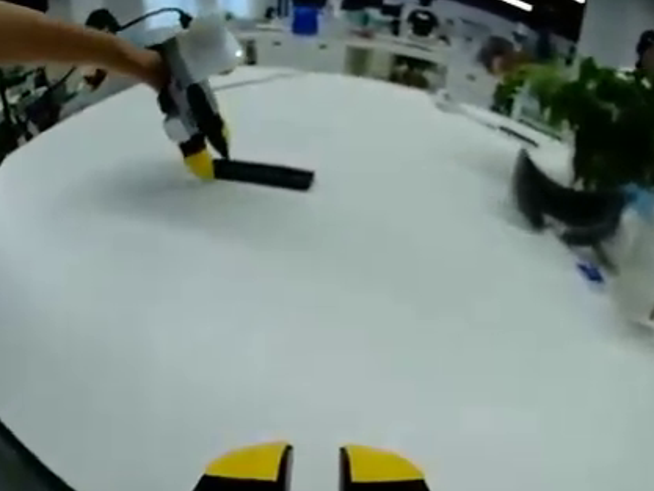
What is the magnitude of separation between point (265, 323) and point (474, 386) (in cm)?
16.5

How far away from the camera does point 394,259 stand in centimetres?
31.0

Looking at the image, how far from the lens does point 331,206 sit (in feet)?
1.213

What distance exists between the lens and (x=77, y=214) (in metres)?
0.332

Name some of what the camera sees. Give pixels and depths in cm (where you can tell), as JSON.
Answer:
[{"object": "clear container", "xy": [646, 258]}, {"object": "potted plant", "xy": [615, 132]}, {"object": "remote", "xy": [265, 174], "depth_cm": 39.2}]

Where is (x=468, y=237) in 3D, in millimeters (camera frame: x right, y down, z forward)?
(161, -12, 354)

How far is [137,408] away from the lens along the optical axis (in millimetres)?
173

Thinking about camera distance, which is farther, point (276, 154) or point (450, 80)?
point (450, 80)

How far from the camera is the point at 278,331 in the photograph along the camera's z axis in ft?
0.773

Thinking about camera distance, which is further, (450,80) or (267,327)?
(450,80)

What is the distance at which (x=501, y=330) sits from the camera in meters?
0.254

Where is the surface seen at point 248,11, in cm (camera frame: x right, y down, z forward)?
(-103.7, -334.7, 373.4)

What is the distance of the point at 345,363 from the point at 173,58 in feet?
1.122

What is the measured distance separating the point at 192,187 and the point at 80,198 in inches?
6.66

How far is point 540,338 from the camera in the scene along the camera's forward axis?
0.251 m

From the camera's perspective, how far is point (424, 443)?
0.178m

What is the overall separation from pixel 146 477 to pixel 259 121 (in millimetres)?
570

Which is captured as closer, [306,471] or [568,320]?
[306,471]
